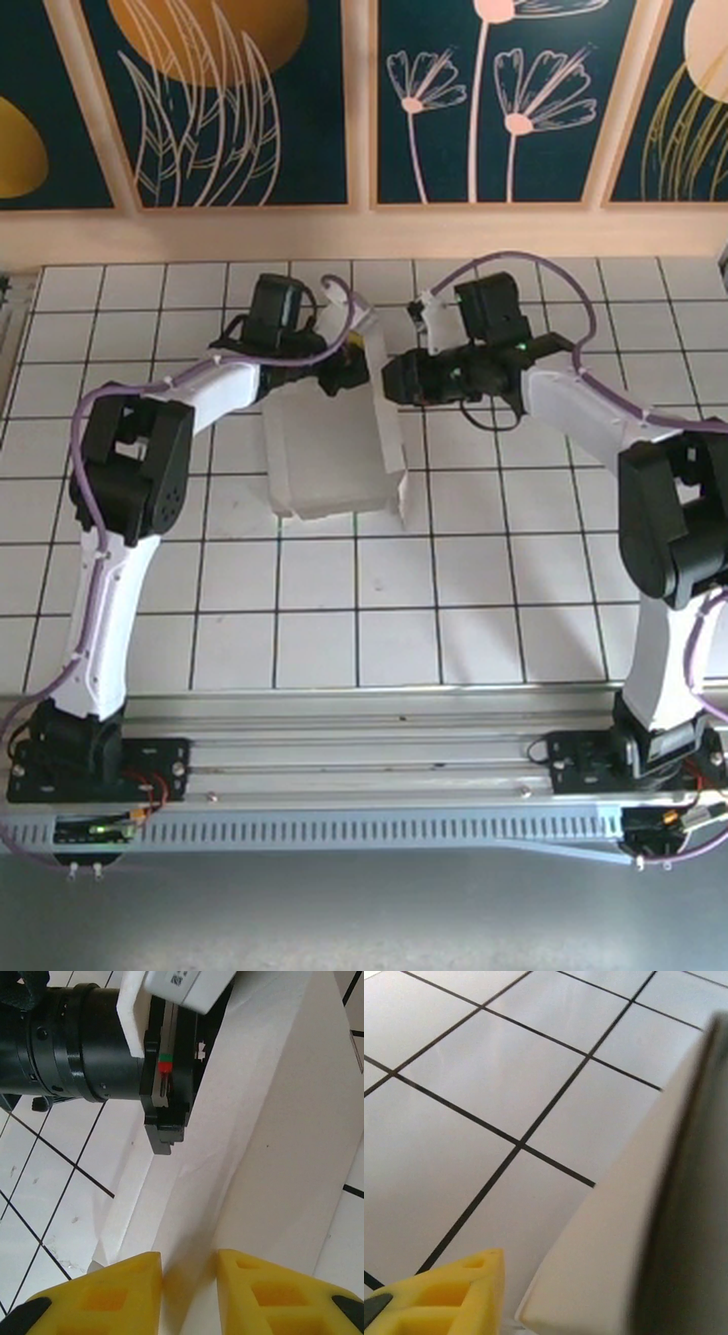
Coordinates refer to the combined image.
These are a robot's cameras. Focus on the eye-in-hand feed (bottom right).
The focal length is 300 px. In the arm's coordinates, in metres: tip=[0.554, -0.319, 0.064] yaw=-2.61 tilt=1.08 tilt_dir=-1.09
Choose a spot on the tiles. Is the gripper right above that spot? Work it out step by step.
Tiles: pixel (478, 1069)
Where the gripper would land: (522, 1294)
Error right in the picture ≈ -0.035 m
Error up in the picture ≈ 0.142 m
Picture right, in the arm's axes = (cos(yaw), sin(yaw)) = (cos(-2.61), sin(-2.61)) = (-0.862, -0.507)
Picture up, in the arm's axes = (-sin(yaw), cos(yaw)) = (0.507, -0.862)
Move = error right × picture right + error up × picture up = -0.035 × (-0.862, -0.507) + 0.142 × (0.507, -0.862) = (0.102, -0.105) m
Goal = tip + move = (0.554, -0.319) + (0.102, -0.105) = (0.656, -0.424) m
Distance to move = √(0.102² + (-0.105)²) = 0.146 m
Lined up (within 0.02 m)? 0.146 ≥ 0.02, so no
